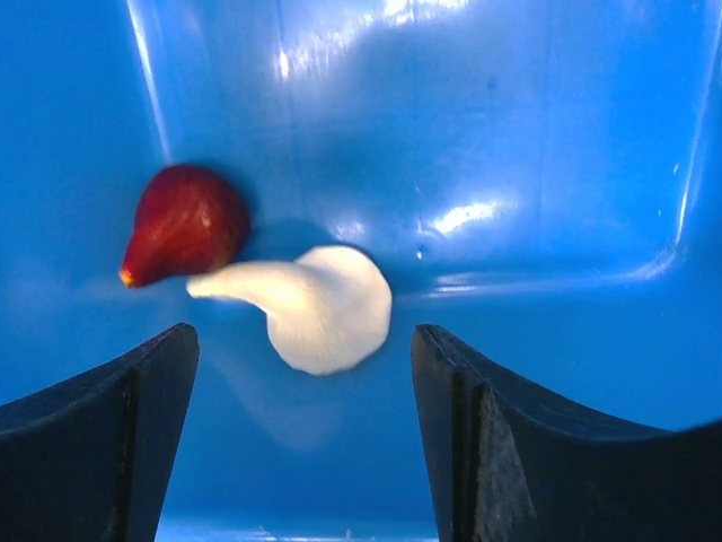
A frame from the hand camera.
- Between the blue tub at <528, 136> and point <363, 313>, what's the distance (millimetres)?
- 107 mm
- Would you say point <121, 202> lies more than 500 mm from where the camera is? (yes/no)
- no
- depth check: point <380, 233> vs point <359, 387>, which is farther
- point <380, 233>
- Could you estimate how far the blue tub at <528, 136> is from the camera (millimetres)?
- 219 mm
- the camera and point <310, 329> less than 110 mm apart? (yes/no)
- no
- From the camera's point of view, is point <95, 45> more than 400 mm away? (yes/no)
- no
